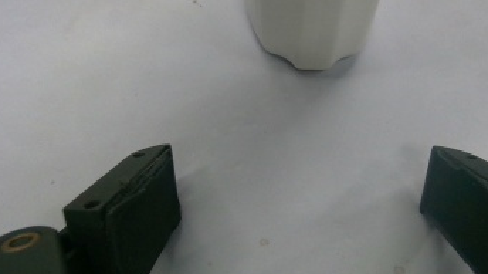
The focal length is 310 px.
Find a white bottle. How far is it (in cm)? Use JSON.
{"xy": [311, 29], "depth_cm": 11.0}
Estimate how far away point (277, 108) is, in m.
0.12
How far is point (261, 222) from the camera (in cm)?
10.1
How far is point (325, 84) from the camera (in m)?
0.12
